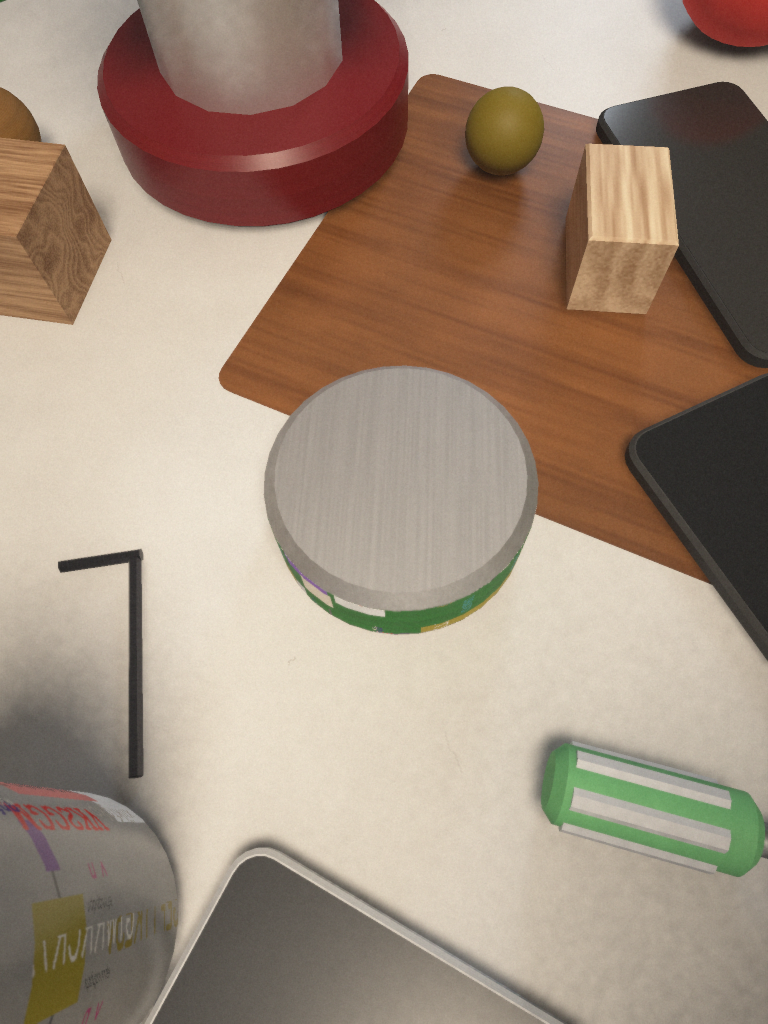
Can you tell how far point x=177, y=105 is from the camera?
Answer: It's about 0.286 meters away.
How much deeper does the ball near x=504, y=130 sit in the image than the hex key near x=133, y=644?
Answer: The ball near x=504, y=130 is farther by 0.062 meters.
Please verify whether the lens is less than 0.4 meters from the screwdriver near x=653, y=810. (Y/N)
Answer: Y
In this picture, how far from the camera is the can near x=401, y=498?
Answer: It's about 0.209 meters away.
